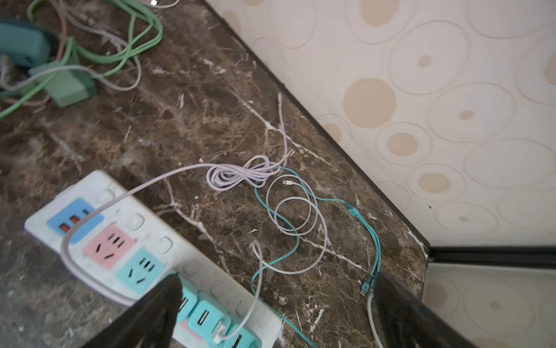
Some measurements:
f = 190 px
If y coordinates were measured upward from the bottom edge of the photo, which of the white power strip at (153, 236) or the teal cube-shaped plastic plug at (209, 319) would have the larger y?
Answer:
the white power strip
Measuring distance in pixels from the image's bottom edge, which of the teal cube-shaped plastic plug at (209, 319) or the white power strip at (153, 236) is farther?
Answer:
the white power strip
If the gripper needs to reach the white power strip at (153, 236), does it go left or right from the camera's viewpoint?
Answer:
left
